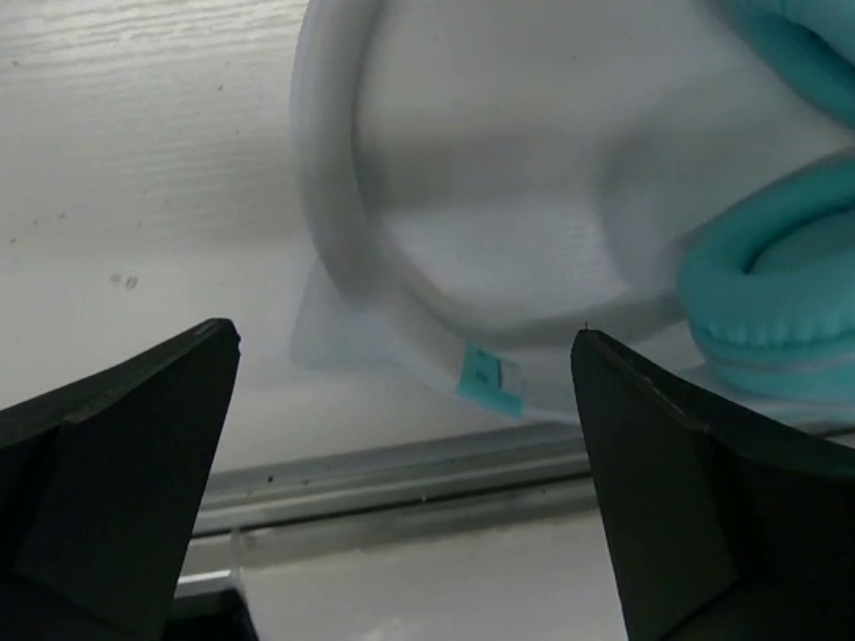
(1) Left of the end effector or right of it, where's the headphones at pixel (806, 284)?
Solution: right
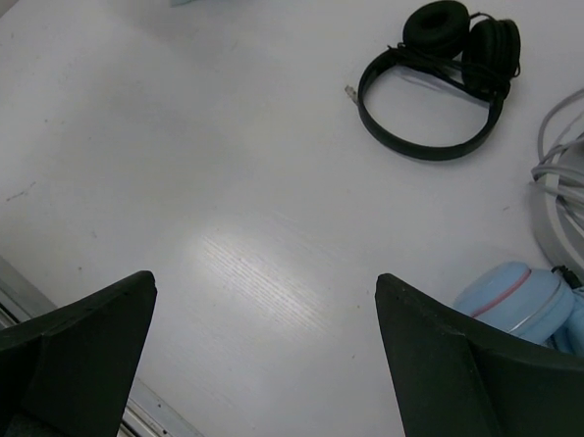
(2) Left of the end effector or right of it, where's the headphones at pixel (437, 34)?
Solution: right
